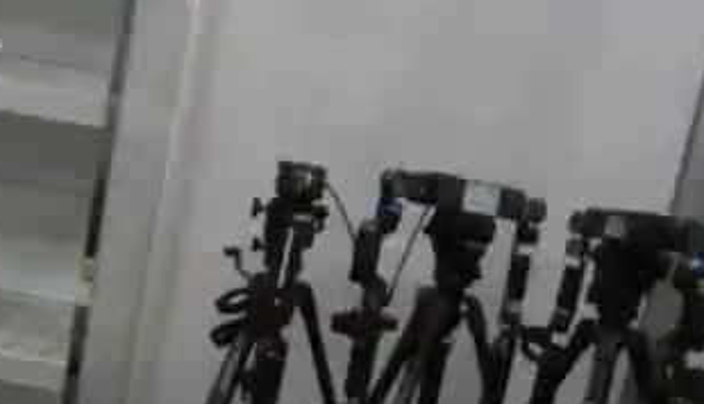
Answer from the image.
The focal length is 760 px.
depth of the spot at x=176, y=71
1.45m
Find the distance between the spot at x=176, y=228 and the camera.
1.48m
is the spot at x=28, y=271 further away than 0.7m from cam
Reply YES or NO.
YES
